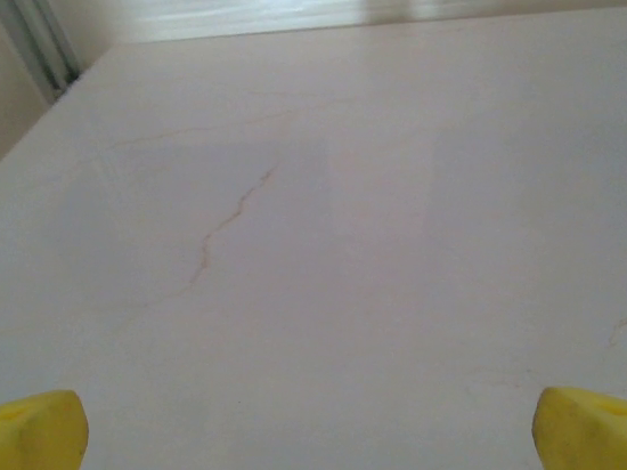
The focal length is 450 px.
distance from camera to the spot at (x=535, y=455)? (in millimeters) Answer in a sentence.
It's about 147 mm away.
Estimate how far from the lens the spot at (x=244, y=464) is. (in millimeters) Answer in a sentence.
The spot at (x=244, y=464) sits about 153 mm away.
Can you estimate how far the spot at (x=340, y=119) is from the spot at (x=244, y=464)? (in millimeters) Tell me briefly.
Roughly 223 mm in a straight line.
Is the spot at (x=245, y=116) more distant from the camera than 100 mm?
yes
